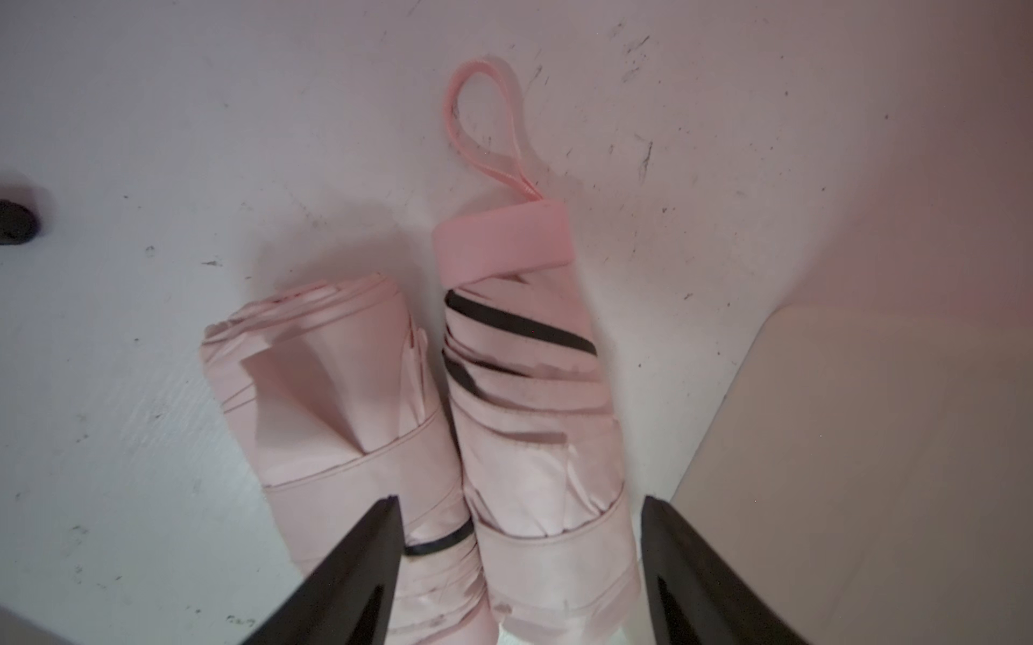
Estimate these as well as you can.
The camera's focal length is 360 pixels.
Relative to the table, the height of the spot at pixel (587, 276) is 0.0in.
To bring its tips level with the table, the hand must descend 2.8in.
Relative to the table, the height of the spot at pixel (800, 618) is 2.8in.
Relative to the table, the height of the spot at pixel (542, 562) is 1.6in.
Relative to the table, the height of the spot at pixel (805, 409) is 1.5in.
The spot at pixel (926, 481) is 3.1in above the table.
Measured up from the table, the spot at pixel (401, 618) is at 1.5in.
